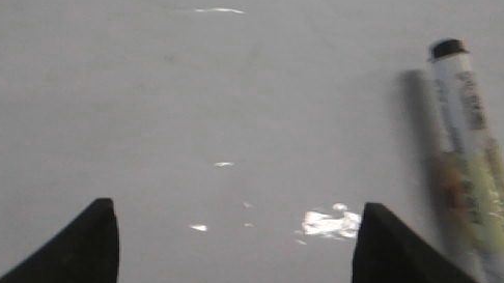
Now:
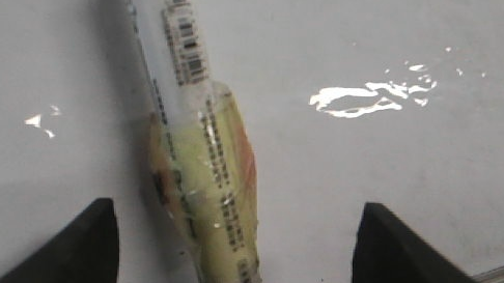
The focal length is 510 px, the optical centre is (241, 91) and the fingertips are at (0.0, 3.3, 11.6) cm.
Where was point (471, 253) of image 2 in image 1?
out of view
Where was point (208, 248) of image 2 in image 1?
[488, 229]
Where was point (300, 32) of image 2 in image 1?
out of view
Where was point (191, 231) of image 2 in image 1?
[474, 219]
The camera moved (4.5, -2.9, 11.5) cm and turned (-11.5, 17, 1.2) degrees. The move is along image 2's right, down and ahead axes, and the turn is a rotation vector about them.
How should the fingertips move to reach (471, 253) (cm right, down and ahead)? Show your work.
Match in image 1: out of view, so can't triangulate
Estimated depth ≈ 21.3 cm
Right of the camera = (x − centre x) × depth ÷ focal length = (471 − 241) × 21.3 ÷ 510 = 9.6 cm
Down from the camera = (y − centre y) × depth ÷ focal length = (253 − 91) × 21.3 ÷ 510 = 6.8 cm
From the fingertips = (right, down, depth) − fingertips = (9.6, 6.8, 21.3) − (0.0, 3.3, 11.6) = (9.6, 3.5, 9.7) cm
If I closed now, would that point be between the fingertips? no
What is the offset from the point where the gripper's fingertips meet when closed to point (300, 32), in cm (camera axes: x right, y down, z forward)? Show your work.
Match in image 1: out of view, so can't triangulate
Estimated depth ≈ 17.3 cm
Right of the camera = (x − centre x) × depth ÷ focal length = (300 − 241) × 17.3 ÷ 510 = 2.0 cm
Down from the camera = (y − centre y) × depth ÷ focal length = (32 − 91) × 17.3 ÷ 510 = -2.0 cm
From the fingertips = (right, down, depth) − fingertips = (2.0, -2.0, 17.3) − (0.0, 3.3, 11.6) = (2.0, -5.3, 5.7) cm
If I closed now, would that point be between the fingertips? no
